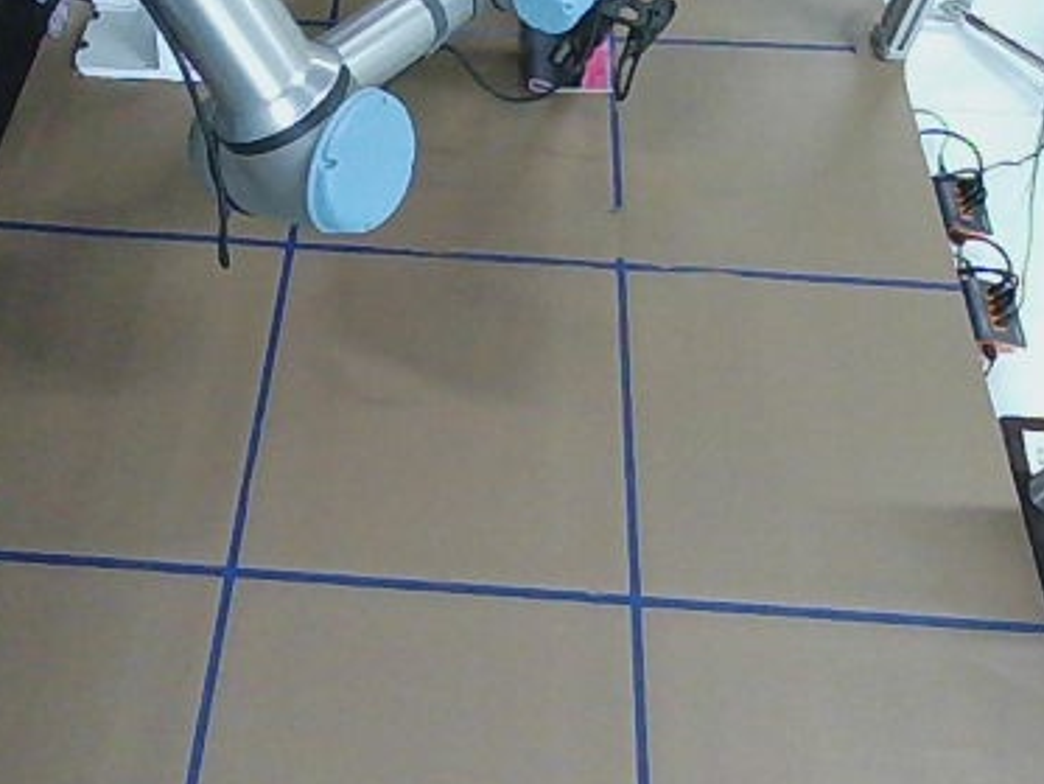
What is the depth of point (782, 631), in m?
0.99
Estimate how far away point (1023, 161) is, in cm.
146.6
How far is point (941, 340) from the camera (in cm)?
117.3
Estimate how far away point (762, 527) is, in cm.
104.9
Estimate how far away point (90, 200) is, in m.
1.30
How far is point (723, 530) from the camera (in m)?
1.04
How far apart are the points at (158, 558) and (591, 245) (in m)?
0.61
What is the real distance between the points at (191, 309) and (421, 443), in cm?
31.6
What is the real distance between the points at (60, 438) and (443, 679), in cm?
47.6
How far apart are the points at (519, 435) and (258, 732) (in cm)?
38.9
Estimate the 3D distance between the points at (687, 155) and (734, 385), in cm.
33.7
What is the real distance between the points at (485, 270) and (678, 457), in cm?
31.2
